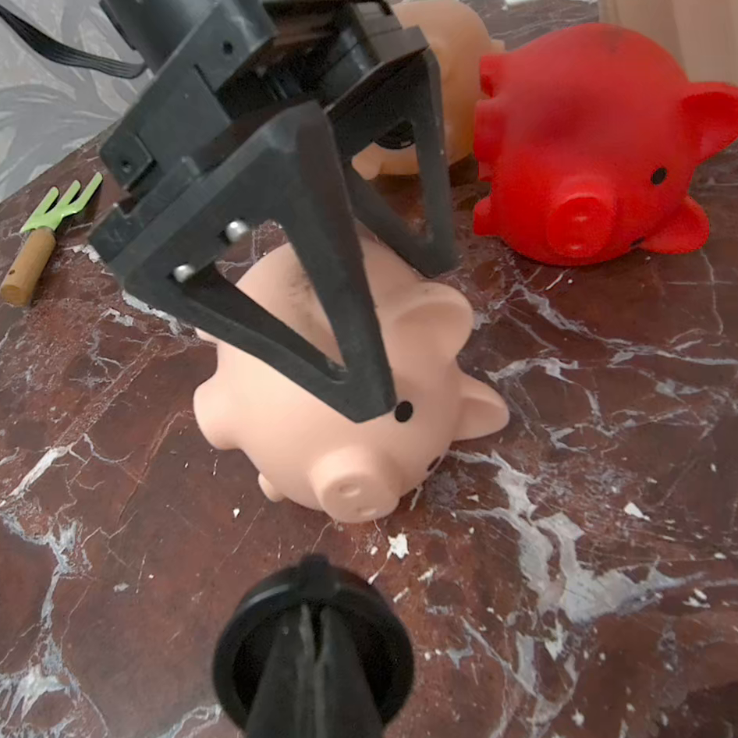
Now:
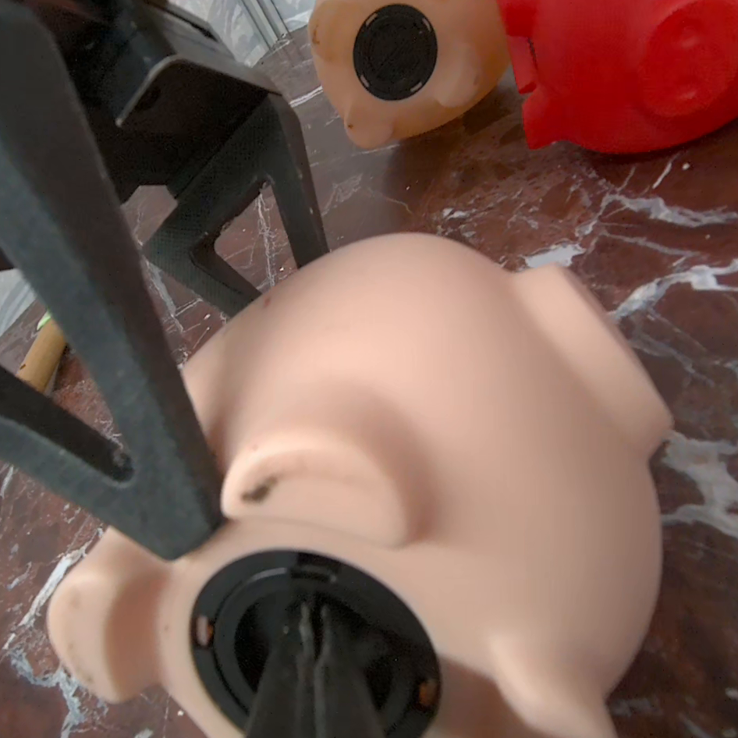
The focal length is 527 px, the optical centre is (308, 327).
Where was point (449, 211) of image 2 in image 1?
hidden
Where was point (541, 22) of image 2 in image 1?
[499, 161]
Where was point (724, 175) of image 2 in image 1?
[589, 297]
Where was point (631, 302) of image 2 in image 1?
[507, 369]
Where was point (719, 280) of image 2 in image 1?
[562, 372]
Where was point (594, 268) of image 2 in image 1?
[492, 337]
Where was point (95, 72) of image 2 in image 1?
moved
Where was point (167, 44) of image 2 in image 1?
moved
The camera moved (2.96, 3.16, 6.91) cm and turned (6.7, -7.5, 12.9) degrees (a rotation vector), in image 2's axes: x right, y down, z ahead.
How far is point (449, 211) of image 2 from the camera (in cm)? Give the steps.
Match in image 1: hidden, so can't triangulate
Depth: about 27.2 cm
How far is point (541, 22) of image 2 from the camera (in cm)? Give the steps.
Match in image 1: (499, 161)
Lens distortion: small, but non-square pixels can throw off triangulation
Depth: about 18.6 cm
